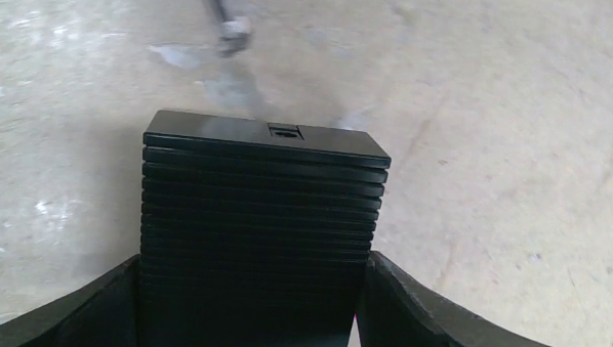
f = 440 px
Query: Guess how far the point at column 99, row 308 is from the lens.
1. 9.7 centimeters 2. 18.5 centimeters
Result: 1. 9.7 centimeters
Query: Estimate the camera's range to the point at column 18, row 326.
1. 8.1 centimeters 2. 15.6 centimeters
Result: 1. 8.1 centimeters
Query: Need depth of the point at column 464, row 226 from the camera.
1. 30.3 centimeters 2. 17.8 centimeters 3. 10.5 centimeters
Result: 2. 17.8 centimeters
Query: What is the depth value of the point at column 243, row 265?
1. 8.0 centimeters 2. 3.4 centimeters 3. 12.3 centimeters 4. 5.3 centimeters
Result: 3. 12.3 centimeters
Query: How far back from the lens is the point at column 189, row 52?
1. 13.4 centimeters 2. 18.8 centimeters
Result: 1. 13.4 centimeters
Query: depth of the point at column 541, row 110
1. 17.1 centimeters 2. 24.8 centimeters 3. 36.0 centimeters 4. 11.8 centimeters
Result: 1. 17.1 centimeters
